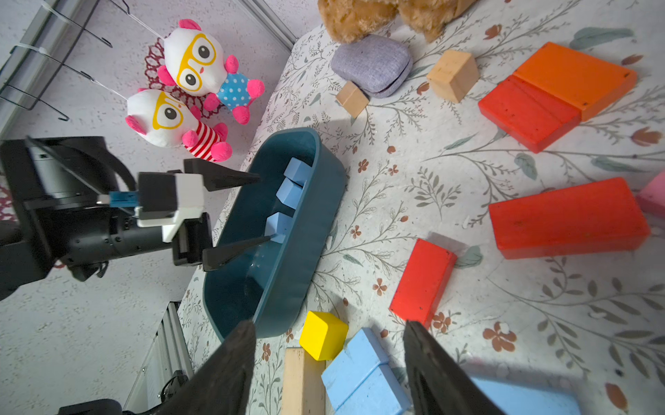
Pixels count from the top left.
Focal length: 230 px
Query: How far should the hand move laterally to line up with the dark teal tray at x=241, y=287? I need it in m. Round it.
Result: Left by 0.14 metres.
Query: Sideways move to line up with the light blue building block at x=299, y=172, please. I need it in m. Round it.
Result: Left by 0.05 metres.
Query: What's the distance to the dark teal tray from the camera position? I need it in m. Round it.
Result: 0.36 metres.
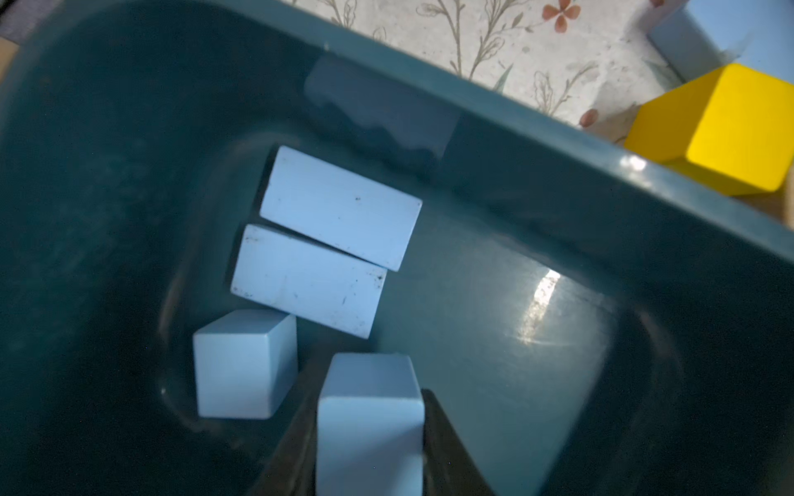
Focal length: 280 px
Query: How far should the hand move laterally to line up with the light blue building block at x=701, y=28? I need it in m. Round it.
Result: Right by 0.11 metres.
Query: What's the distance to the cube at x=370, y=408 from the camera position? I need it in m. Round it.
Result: 0.07 metres.
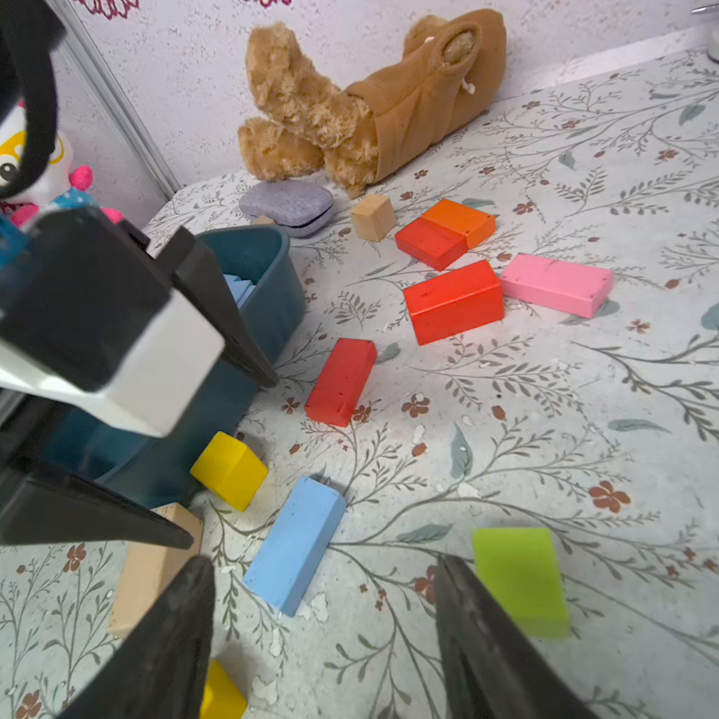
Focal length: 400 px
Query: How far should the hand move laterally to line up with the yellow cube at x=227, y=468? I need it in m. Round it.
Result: Left by 0.06 metres.
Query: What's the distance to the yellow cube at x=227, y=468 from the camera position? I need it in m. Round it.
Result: 0.24 metres.
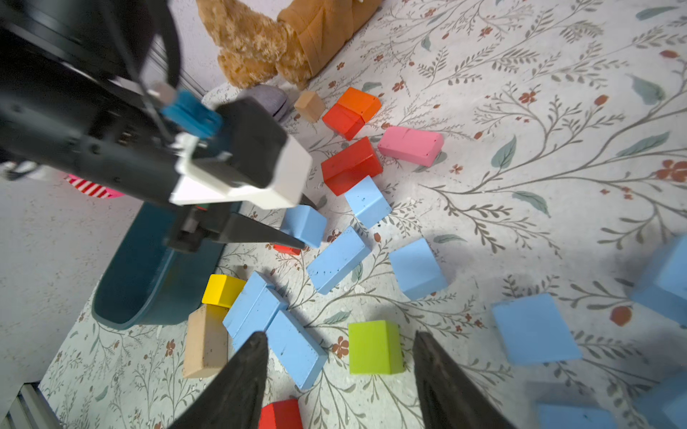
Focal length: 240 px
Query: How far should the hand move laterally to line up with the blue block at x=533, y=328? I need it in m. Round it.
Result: Right by 0.10 metres.
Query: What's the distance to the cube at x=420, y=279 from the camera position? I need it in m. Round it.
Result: 0.17 metres.
